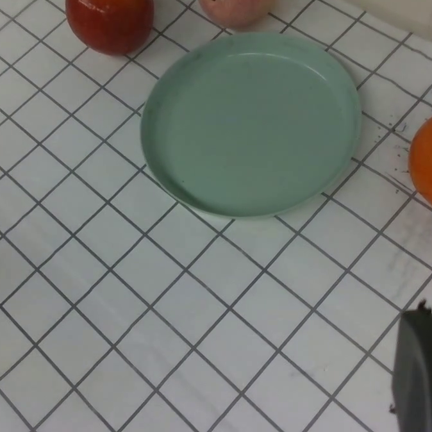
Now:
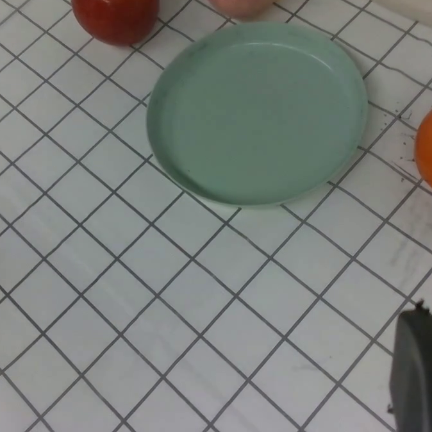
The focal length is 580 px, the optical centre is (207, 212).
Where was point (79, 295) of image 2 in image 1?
[71, 306]
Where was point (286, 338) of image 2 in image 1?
[280, 351]
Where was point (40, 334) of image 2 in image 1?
[33, 345]
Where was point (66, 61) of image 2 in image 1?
[60, 70]
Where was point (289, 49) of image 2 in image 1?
[284, 59]
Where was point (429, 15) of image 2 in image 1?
[424, 27]
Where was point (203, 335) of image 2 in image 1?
[196, 347]
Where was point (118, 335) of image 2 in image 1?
[111, 347]
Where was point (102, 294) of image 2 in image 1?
[95, 305]
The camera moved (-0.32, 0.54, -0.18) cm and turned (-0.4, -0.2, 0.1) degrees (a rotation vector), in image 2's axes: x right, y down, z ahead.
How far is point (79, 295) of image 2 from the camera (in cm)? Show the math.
Match in image 1: (71, 306)
Lens distortion: small
Corrected for the turn = (71, 306) rotated by (0.4, 0.2, -0.1) degrees = (73, 302)
Parallax in y = 302 - 295 = 7 px, too small to triangulate
Depth by eye ≈ 46.7 cm
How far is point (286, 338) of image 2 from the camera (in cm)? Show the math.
Match in image 1: (280, 351)
Lens distortion: small
Corrected for the turn = (280, 351) rotated by (0.4, 0.2, -0.1) degrees = (282, 347)
Parallax in y = 347 - 338 = 9 px, too small to triangulate
Depth by eye ≈ 42.5 cm
